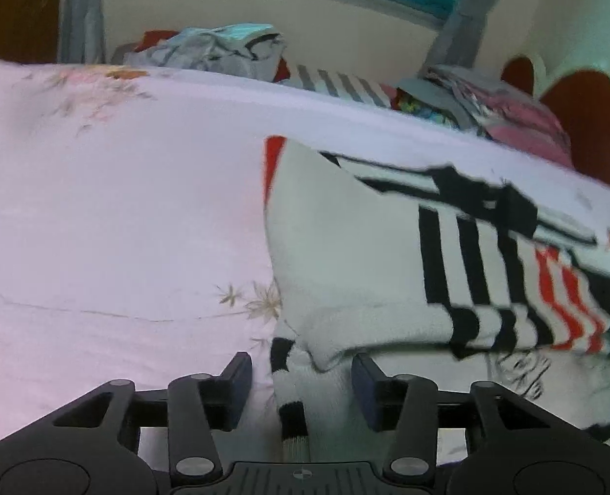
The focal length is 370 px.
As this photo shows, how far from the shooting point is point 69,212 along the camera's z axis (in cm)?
20.7

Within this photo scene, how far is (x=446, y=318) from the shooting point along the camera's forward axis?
18.5 centimetres

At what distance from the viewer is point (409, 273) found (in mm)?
231

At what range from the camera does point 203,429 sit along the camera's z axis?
0.234ft

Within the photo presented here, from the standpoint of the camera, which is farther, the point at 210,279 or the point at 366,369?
the point at 210,279

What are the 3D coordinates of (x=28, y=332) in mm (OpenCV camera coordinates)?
(-140, 41, 142)

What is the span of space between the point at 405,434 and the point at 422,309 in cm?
12.3

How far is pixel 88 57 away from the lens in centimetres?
130.4

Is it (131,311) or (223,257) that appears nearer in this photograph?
(131,311)

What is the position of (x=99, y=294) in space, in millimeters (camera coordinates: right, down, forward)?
(-111, 24, 174)

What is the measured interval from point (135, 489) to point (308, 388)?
0.114 meters

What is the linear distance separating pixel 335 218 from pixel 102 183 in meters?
0.172

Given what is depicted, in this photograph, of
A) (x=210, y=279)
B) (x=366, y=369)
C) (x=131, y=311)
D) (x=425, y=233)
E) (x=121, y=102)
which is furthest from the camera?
(x=121, y=102)

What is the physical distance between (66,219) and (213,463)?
20.9 centimetres

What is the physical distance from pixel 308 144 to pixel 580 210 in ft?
1.459

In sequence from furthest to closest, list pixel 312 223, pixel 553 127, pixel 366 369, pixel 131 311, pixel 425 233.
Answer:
pixel 553 127
pixel 425 233
pixel 312 223
pixel 131 311
pixel 366 369

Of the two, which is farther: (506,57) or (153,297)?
(506,57)

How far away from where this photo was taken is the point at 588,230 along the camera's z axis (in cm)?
39.9

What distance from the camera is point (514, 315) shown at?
21.3cm

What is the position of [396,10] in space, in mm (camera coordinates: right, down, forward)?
(452, -1189, 1500)

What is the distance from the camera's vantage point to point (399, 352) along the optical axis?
0.174m

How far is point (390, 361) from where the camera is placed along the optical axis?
16.8 centimetres

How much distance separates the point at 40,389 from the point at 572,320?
1.123ft
